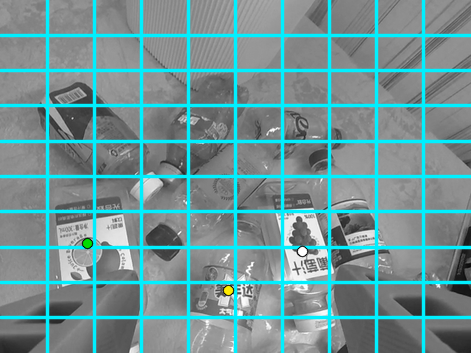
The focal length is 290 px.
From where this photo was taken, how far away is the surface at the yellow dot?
~24.0 cm
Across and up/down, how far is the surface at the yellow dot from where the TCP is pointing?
0.5 cm left, then 12.1 cm down
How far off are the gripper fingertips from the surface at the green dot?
~18.7 cm
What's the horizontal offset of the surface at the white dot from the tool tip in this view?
7.2 cm right
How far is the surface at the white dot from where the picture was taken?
~30.4 cm
